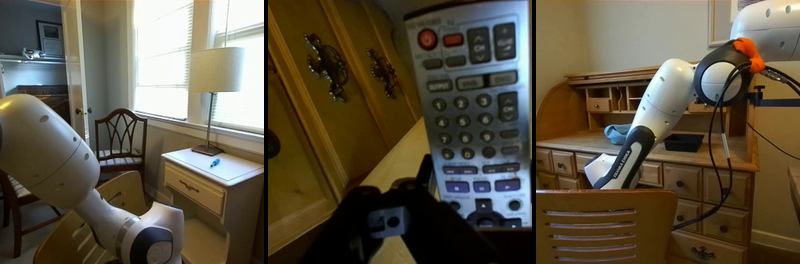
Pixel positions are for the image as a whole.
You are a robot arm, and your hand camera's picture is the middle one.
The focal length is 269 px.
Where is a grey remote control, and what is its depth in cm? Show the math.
Location: (473, 120)
Edge pixels: (423, 115), (529, 113)
Size in pixels = sqrt((529 - 423)^2 + (115 - 113)^2) = 106 px
True size: about 5.1 cm
Depth = focal length * true size / size in pixels = 269 * 5.1 / 106 = 12.9 cm
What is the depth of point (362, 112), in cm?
42.5
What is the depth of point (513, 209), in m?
0.149
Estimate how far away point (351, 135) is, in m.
0.380
